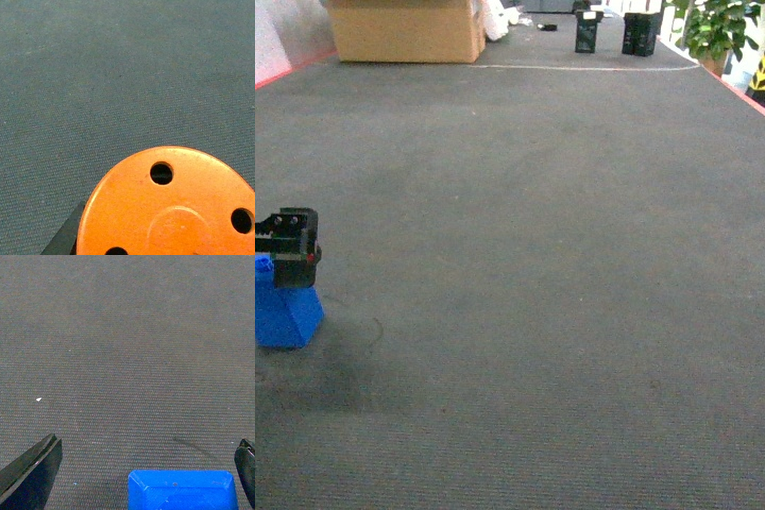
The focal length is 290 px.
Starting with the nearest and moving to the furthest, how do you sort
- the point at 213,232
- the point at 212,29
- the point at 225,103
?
the point at 213,232
the point at 225,103
the point at 212,29

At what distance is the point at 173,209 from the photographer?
68 millimetres

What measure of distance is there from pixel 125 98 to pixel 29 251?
13.9 cm

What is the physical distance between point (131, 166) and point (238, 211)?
0.028 metres

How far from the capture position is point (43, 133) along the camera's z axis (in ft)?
0.762

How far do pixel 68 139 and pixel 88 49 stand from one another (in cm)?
10.8

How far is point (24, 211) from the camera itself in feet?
0.643

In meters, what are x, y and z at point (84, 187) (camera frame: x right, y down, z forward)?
(-0.031, 0.043, 0.205)

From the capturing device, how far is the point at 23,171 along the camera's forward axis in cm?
21.3

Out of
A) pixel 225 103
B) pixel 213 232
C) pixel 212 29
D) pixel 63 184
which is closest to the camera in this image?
pixel 213 232

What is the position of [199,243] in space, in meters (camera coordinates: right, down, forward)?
(0.016, 0.027, 0.065)

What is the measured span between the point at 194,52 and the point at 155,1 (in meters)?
0.097

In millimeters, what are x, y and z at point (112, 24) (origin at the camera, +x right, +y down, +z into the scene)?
(-17, -112, 313)

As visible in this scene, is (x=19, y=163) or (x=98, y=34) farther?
(x=98, y=34)

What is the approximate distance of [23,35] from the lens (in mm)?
305

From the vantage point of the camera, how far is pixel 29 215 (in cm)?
19.4

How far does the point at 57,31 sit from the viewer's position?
1.012ft

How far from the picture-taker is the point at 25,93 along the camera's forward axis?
0.844 ft

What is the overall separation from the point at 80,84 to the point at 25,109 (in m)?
0.053

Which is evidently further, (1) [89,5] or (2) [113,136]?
(1) [89,5]

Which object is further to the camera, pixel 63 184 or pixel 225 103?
pixel 225 103

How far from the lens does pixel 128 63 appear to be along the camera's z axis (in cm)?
27.6

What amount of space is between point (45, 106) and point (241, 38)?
207 mm
